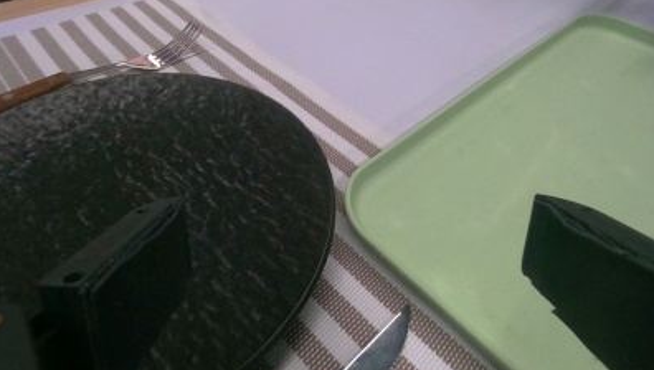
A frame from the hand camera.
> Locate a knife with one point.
(374, 354)
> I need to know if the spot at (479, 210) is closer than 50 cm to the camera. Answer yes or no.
yes
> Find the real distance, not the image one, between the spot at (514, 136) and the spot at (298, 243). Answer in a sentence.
The segment joining the spot at (514, 136) and the spot at (298, 243) has a length of 17.8 cm.
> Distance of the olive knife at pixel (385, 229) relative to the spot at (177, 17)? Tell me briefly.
No olive knife in view, so I can't say.
